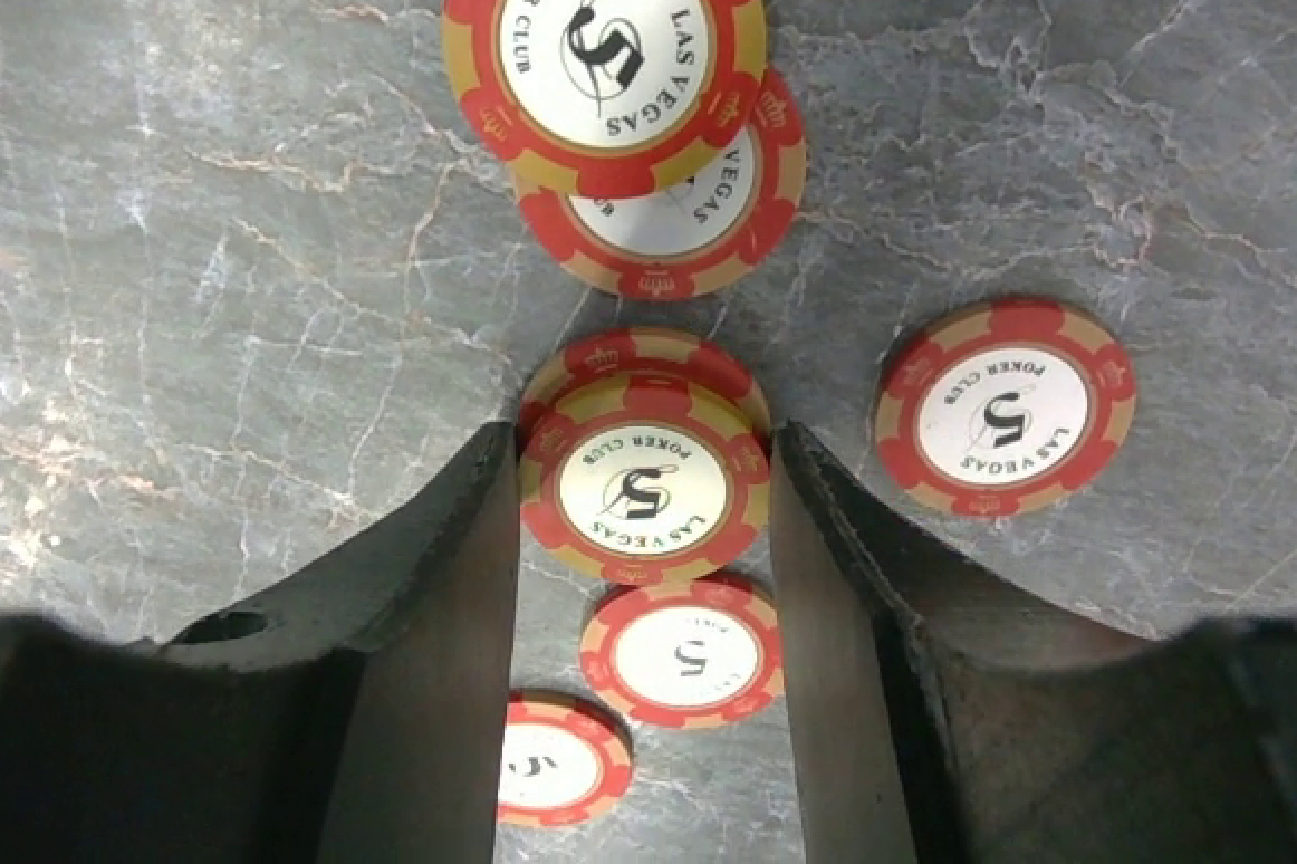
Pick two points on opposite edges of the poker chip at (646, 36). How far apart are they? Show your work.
Real size ≈ 4.0 cm
Edge pixels: (443, 36), (766, 36)
Apparent size = 766 − 443 = 323 px
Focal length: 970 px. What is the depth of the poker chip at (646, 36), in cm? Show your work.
Depth = focal length × real size / apparent size = 970 × 4.0 / 323 = 12.0 cm
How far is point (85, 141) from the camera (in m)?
0.133
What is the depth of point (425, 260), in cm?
14.1
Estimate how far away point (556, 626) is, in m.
0.179
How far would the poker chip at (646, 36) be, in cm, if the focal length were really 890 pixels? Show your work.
Depth = focal length × real size / apparent size = 890 × 4.0 / 323 = 11.0 cm
